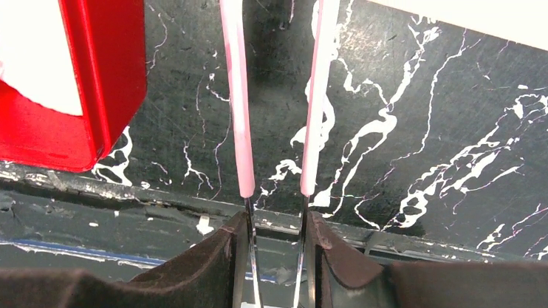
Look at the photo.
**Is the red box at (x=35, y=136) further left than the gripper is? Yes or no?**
Yes

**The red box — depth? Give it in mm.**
157

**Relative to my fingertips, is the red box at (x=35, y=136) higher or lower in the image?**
Higher

